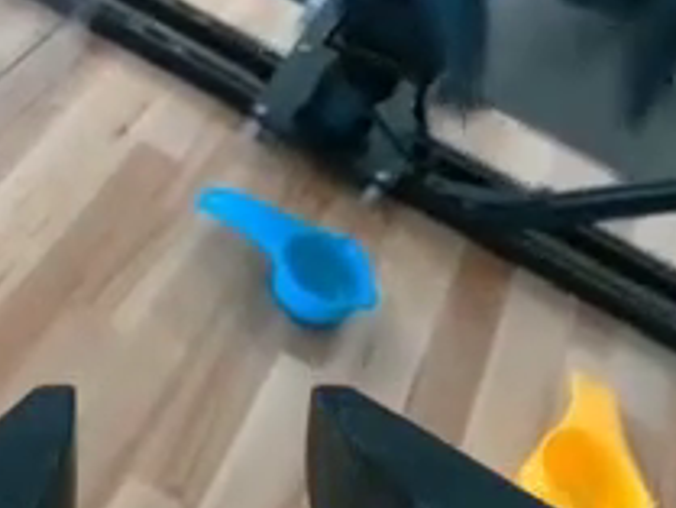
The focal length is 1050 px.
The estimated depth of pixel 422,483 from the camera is 0.085 m.
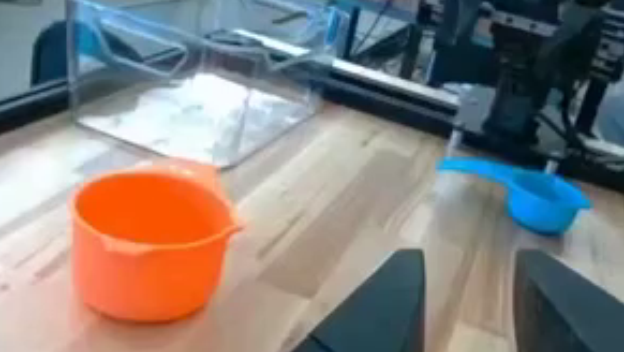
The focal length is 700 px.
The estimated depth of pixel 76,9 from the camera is 0.558 m.
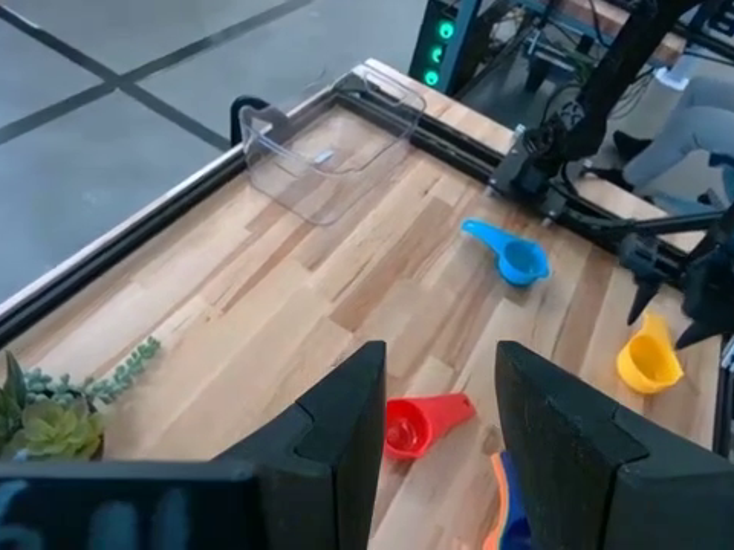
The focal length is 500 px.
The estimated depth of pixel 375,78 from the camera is 0.925 m.
